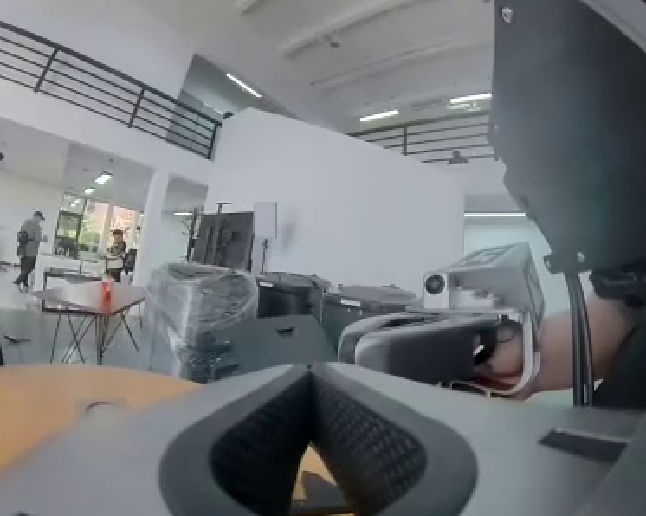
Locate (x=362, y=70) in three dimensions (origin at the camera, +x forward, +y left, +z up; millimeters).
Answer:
(6012, -1142, 5094)

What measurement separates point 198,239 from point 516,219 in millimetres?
5680

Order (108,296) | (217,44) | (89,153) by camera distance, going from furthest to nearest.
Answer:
(217,44), (89,153), (108,296)

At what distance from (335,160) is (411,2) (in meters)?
4.460

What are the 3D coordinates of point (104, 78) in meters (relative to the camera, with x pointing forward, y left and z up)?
(3.030, 3.794, 3.011)

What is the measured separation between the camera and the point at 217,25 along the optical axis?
4329mm

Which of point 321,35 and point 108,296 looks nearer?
point 108,296

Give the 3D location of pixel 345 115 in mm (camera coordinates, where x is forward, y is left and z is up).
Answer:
(8386, -837, 5044)

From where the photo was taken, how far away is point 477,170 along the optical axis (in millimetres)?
3773

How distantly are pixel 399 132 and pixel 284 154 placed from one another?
2.529 metres

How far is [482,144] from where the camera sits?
12.719 feet

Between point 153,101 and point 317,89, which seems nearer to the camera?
point 153,101

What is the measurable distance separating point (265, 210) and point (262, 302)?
131.0cm

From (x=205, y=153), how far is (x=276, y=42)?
3736 mm

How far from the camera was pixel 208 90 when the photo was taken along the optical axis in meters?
6.022

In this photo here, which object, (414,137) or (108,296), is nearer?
(108,296)

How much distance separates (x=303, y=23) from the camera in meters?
4.814

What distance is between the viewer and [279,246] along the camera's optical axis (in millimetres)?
3620

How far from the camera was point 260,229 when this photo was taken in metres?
3.180

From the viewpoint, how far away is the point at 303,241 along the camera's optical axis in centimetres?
338.6

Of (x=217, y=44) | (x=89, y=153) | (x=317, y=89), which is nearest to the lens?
(x=89, y=153)

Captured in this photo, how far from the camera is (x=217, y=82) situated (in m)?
5.844

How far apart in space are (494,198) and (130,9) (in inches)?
298.35
